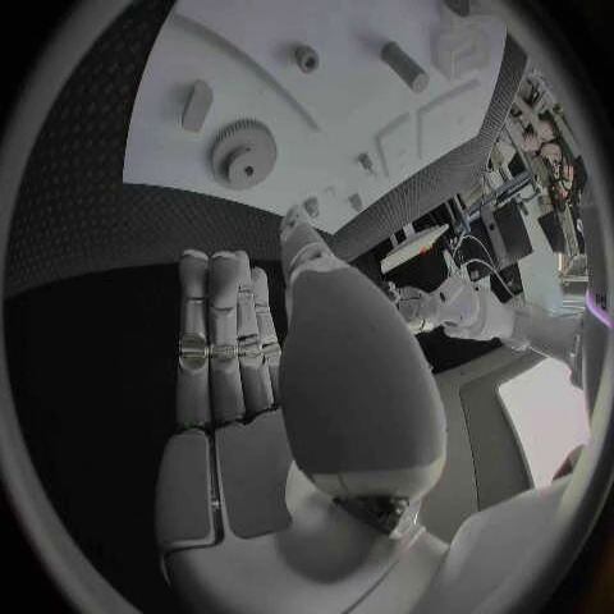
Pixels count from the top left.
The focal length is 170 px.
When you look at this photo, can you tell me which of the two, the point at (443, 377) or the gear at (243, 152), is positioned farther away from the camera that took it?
The point at (443, 377).
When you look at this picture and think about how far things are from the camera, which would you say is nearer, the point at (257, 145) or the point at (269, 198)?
The point at (257, 145).
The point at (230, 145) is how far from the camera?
Approximately 0.110m.
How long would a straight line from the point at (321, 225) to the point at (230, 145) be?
Approximately 0.248m.
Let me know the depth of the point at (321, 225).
Approximately 0.336m.
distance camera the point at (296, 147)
Approximately 0.148m.
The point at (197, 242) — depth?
Approximately 0.206m.
